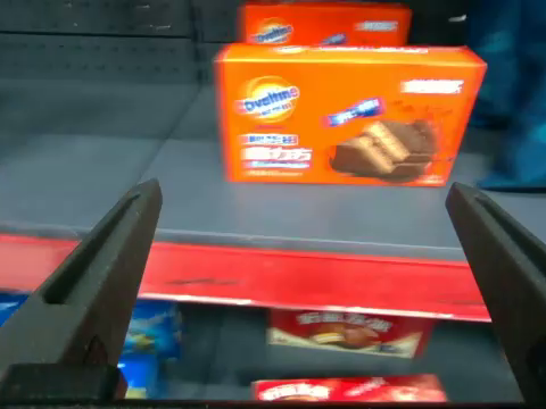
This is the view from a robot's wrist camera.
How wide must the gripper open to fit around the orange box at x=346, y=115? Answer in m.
0.106 m.
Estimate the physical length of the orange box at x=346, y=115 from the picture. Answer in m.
0.184 m.
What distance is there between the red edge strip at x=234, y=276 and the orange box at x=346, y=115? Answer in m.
0.143 m.
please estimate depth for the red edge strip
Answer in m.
0.261 m.
